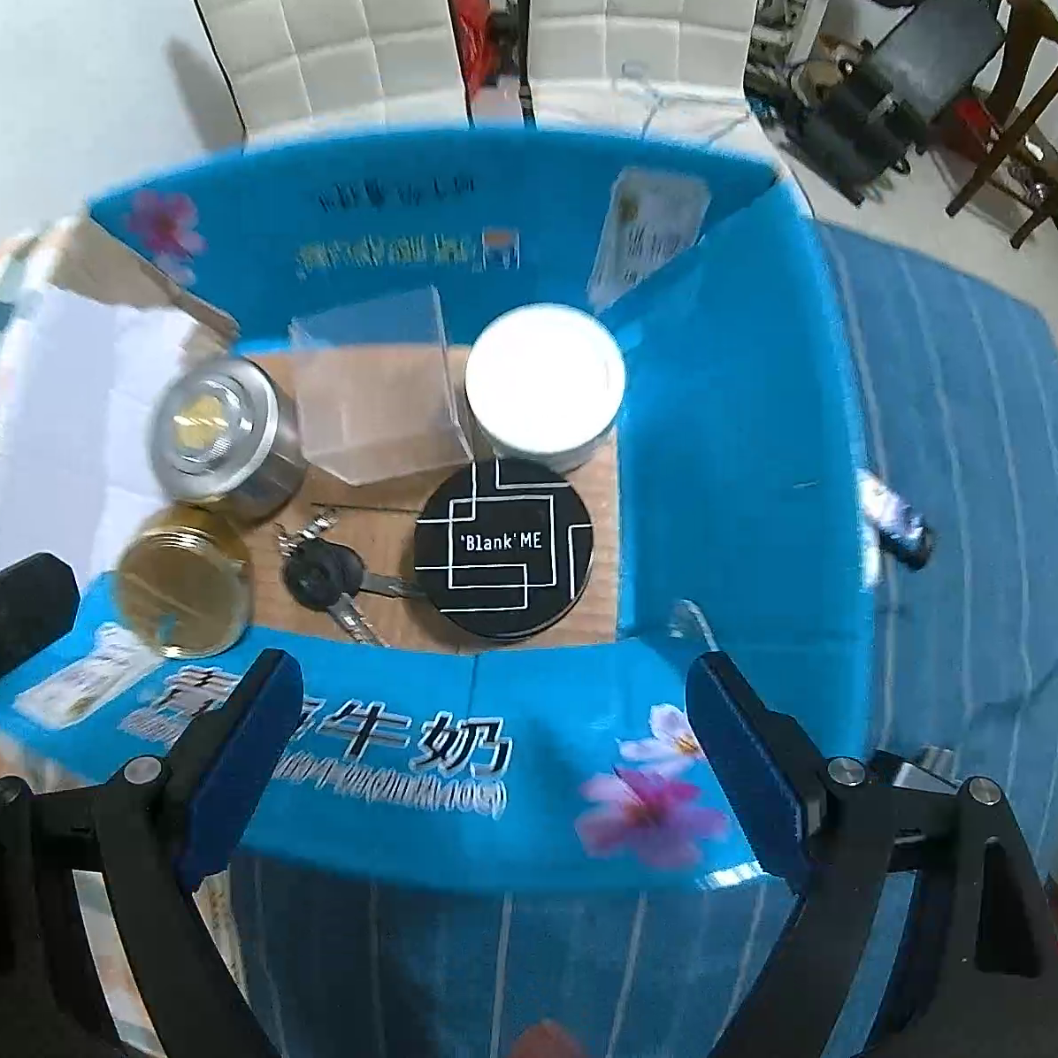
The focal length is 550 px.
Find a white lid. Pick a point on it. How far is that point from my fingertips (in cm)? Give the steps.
Where the fingertips would meet: at (494, 659), depth ~ 12.9 cm
White lid: at (542, 369), depth ~ 22.4 cm
Ahead = object depth - fingertip depth = 22.4 - 12.9 = 9.5 cm
Right of the fingertips ~ 2.1 cm
Down from the fingertips ~ -9.6 cm
Total distance = sqrt(ahead**2 + right**2 + down**2) = sqrt(9.5**2 + 2.1**2 + (-9.6)**2) = 13.7 cm
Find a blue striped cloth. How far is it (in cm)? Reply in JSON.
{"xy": [356, 968], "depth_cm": 21.3}
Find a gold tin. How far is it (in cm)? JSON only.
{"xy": [184, 596], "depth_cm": 20.6}
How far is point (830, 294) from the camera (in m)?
0.153
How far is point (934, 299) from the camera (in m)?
0.270
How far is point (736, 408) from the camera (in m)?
0.191
